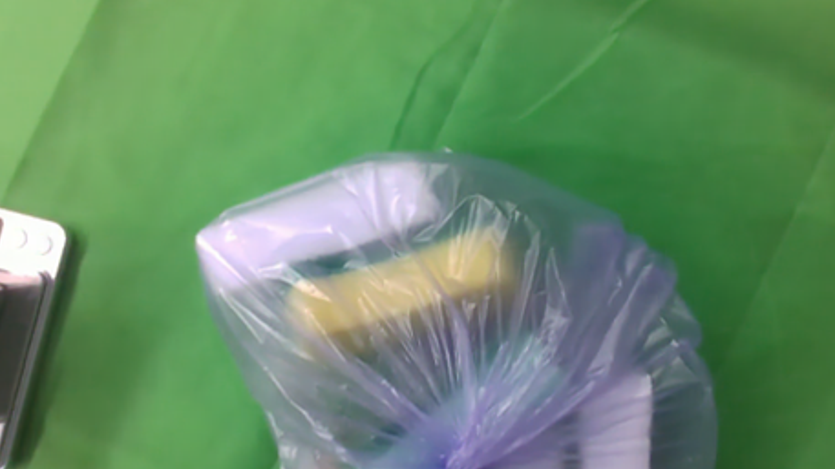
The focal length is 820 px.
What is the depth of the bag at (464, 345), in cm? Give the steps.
Physical span ≈ 19.6 cm
Edges: (227, 338), (695, 353)
Span in the image = √((695 − 227)² + (353 − 338)²) = 468 px
Distance = focal length × physical span / span in the image = 820 × 19.6 / 468 = 34.3 cm
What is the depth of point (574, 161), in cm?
42.2
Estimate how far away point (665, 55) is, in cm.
42.2
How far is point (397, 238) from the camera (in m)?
0.323
